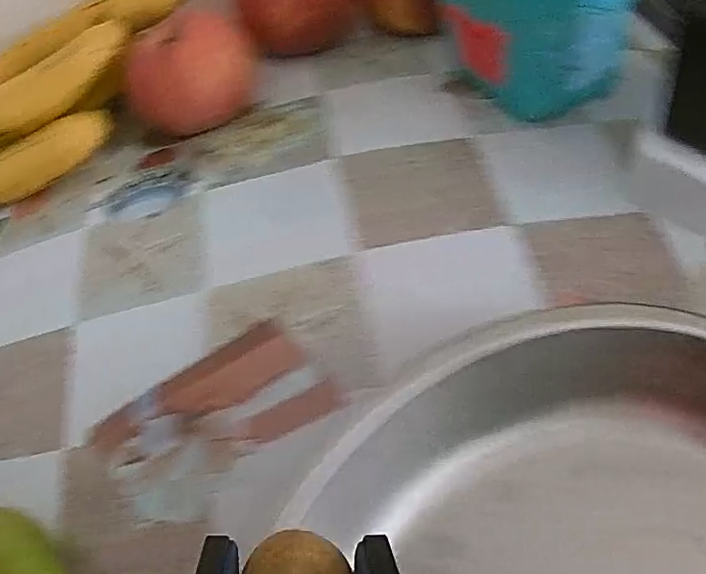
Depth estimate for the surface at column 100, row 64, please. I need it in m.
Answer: 0.299 metres
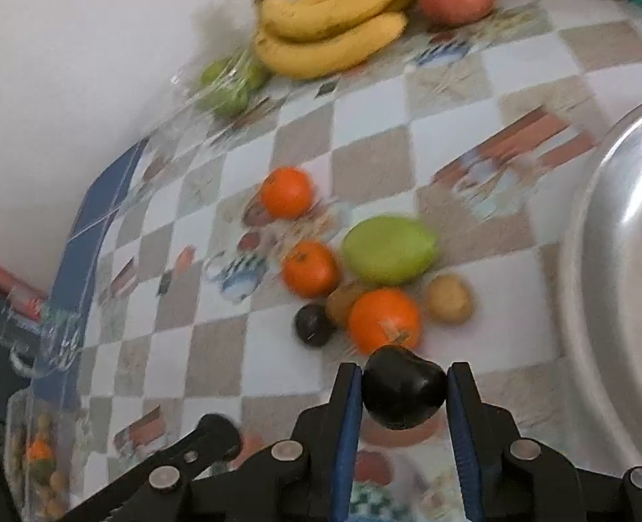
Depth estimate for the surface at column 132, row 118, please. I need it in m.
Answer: 0.632 metres
